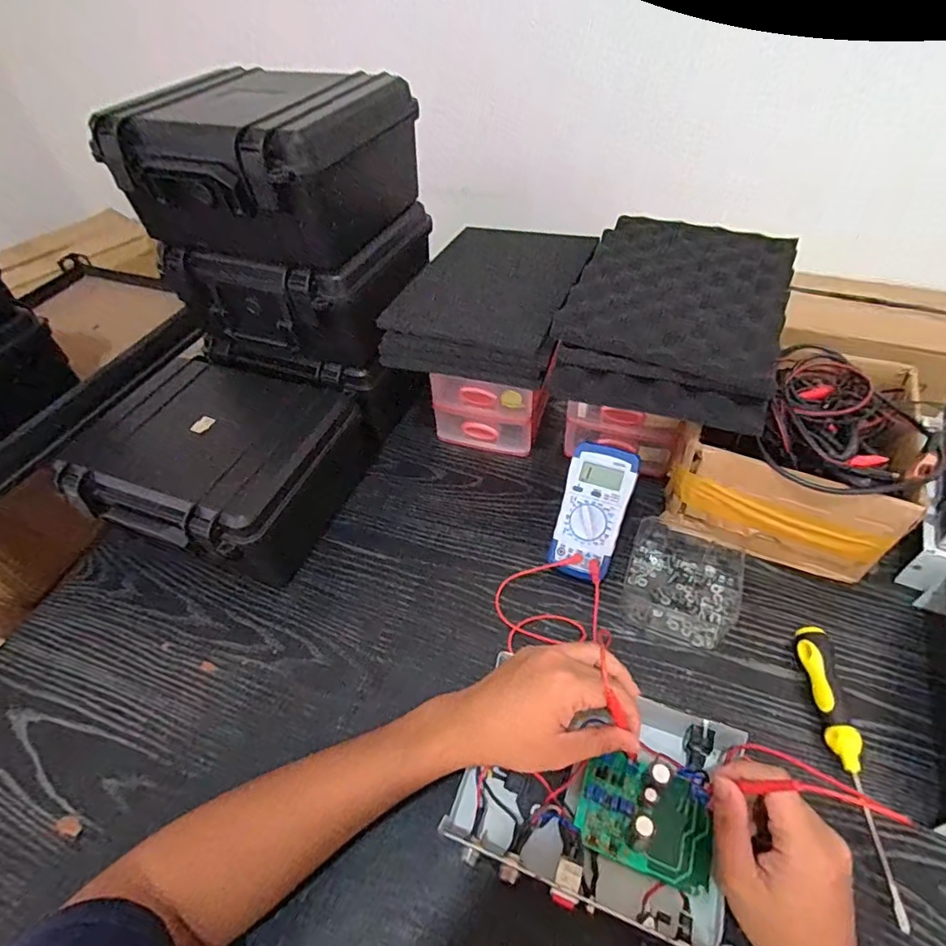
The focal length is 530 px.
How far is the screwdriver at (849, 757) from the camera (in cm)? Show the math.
Opposite edges: (804, 627), (911, 934)
Real span across the view: about 26.6 cm
Apparent span = sqrt((911 - 804)^2 + (934 - 627)^2) = 325 px
Depth = focal length * real span / apparent span = 530 * 26.6 / 325 = 43.4 cm
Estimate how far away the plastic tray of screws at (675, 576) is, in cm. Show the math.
Opposite edges: (626, 569), (741, 602)
Real span across the view: about 12.4 cm
Apparent span = sqrt((741 - 626)^2 + (602 - 569)^2) = 120 px
Depth = focal length * real span / apparent span = 530 * 12.4 / 120 = 54.8 cm
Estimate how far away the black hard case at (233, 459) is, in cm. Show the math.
Opposite edges: (89, 423), (334, 517)
Real span across the view: about 30.6 cm
Apparent span = sqrt((334 - 89)^2 + (517 - 423)^2) = 262 px
Depth = focal length * real span / apparent span = 530 * 30.6 / 262 = 61.9 cm
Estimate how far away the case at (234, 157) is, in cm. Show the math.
Opposite edges: (91, 153), (416, 163)
Real span across the view: about 34.5 cm
Apparent span = sqrt((416 - 91)^2 + (163 - 153)^2) = 325 px
Depth = focal length * real span / apparent span = 530 * 34.5 / 325 = 56.3 cm
